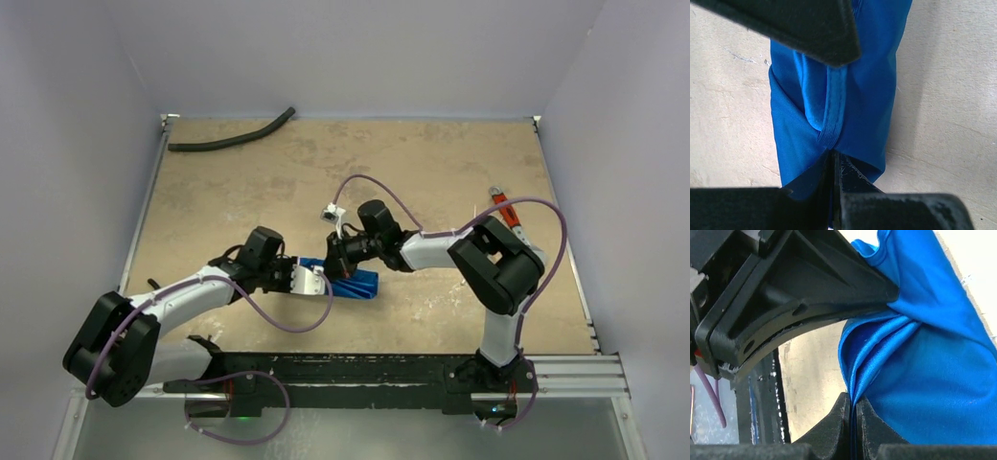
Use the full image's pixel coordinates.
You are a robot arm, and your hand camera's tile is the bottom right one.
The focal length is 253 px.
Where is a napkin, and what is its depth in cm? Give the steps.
Pixel: (936, 375)
Edge pixels: (839, 353), (985, 331)
Size in the image = sqrt((985 - 839)^2 + (353 - 331)^2) = 148 px
Physical size: about 8.6 cm
Distance = focal length * physical size / size in the image = 253 * 8.6 / 148 = 14.7 cm
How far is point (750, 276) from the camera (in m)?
0.113
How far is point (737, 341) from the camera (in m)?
0.104
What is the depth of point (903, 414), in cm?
16.2
